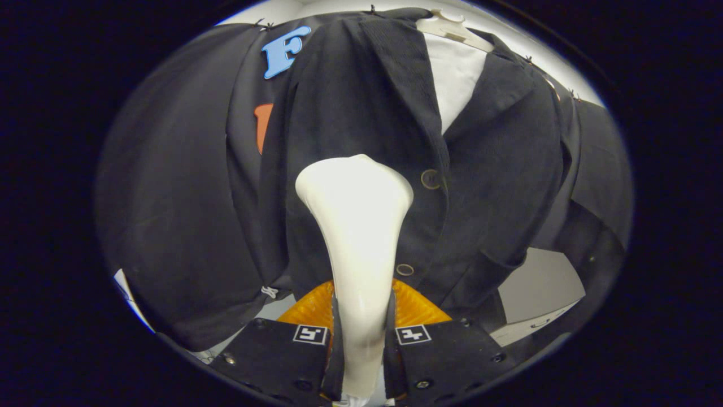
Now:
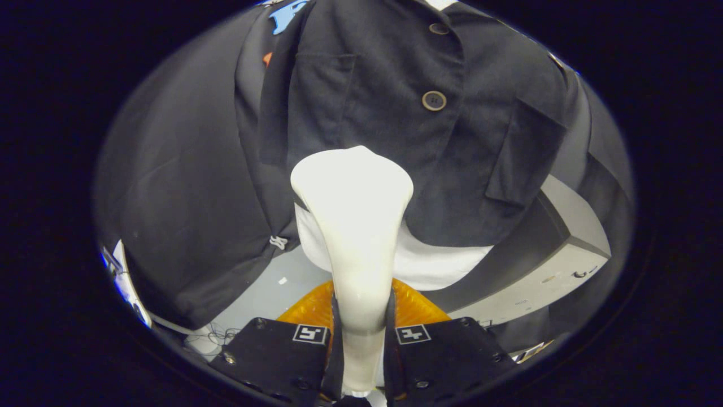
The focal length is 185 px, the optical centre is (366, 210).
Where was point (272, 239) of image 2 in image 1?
[264, 289]
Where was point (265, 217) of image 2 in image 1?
[257, 271]
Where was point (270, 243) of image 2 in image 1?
[262, 292]
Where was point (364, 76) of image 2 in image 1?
hidden
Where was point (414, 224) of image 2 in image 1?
hidden
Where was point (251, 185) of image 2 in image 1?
[244, 241]
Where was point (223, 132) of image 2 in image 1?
[218, 190]
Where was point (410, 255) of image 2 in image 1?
hidden
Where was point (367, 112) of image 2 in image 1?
hidden
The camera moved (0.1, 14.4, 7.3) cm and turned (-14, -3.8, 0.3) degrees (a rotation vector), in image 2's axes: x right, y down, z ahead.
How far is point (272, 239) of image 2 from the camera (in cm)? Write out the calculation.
Same point in image 1: (264, 289)
Lens distortion: too large to triangulate
Estimated depth ≈ 127.2 cm
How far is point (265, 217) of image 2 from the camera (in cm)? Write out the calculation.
Same point in image 1: (257, 271)
Lens distortion: too large to triangulate
Estimated depth ≈ 110.4 cm
